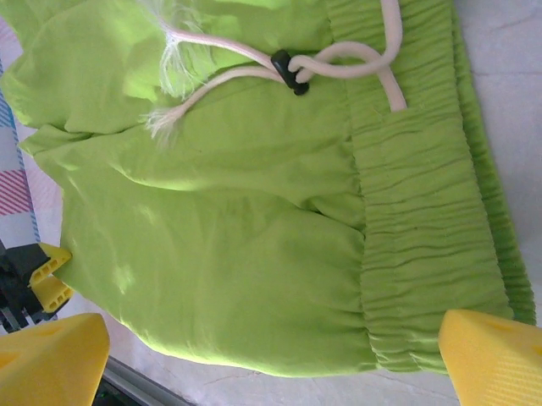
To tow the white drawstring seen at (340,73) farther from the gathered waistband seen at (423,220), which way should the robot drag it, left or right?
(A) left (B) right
A
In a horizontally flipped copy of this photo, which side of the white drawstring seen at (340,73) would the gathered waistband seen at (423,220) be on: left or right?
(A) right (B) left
B
